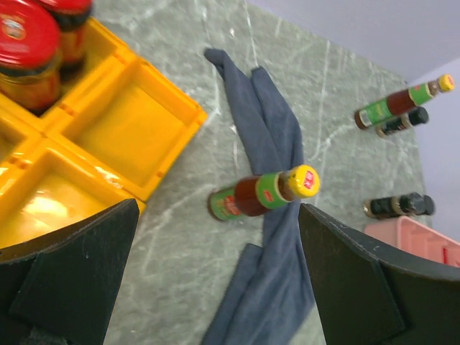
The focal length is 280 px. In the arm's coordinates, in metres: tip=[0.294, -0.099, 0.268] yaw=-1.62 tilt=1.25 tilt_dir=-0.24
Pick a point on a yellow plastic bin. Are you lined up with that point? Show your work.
Yellow plastic bin: at (52, 190)
Going straight down, the gripper lands at: (125, 240)
Error right in the picture ≈ -0.091 m
Error up in the picture ≈ 0.052 m
Picture right, in the arm's axes = (cos(yaw), sin(yaw)) = (cos(-1.62), sin(-1.62)) = (-0.049, -0.999)
Picture up, in the arm's axes = (-sin(yaw), cos(yaw)) = (0.999, -0.049)
Move = error right * picture right + error up * picture up = -0.091 * (-0.049, -0.999) + 0.052 * (0.999, -0.049) = (0.056, 0.088) m
Goal = tip + move = (0.294, -0.099) + (0.056, 0.088) = (0.350, -0.011) m
Length of the move = sqrt(0.056^2 + 0.088^2) = 0.104 m
Lined up (within 0.02 m)? 0.104 >= 0.02, so no
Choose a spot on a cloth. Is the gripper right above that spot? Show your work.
Cloth: at (267, 302)
Going straight down, the gripper lands at: (125, 240)
Error right in the picture ≈ 0.211 m
Error up in the picture ≈ -0.080 m
Picture right, in the arm's axes = (cos(yaw), sin(yaw)) = (cos(-1.62), sin(-1.62)) = (-0.049, -0.999)
Picture up, in the arm's axes = (-sin(yaw), cos(yaw)) = (0.999, -0.049)
Move = error right * picture right + error up * picture up = 0.211 * (-0.049, -0.999) + (-0.080) * (0.999, -0.049) = (-0.090, -0.207) m
Goal = tip + move = (0.294, -0.099) + (-0.090, -0.207) = (0.204, -0.306) m
Length of the move = sqrt((-0.090)^2 + (-0.207)^2) = 0.226 m
Lined up (within 0.02 m)? 0.226 >= 0.02, so no
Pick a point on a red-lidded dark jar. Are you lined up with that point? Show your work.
Red-lidded dark jar: at (29, 32)
Going straight down, the gripper lands at: (125, 240)
Error right in the picture ≈ -0.122 m
Error up in the picture ≈ 0.150 m
Picture right, in the arm's axes = (cos(yaw), sin(yaw)) = (cos(-1.62), sin(-1.62)) = (-0.049, -0.999)
Picture up, in the arm's axes = (-sin(yaw), cos(yaw)) = (0.999, -0.049)
Move = error right * picture right + error up * picture up = -0.122 * (-0.049, -0.999) + 0.150 * (0.999, -0.049) = (0.156, 0.115) m
Goal = tip + move = (0.294, -0.099) + (0.156, 0.115) = (0.450, 0.016) m
Length of the move = sqrt(0.156^2 + 0.115^2) = 0.194 m
Lined up (within 0.02 m)? 0.194 >= 0.02, so no
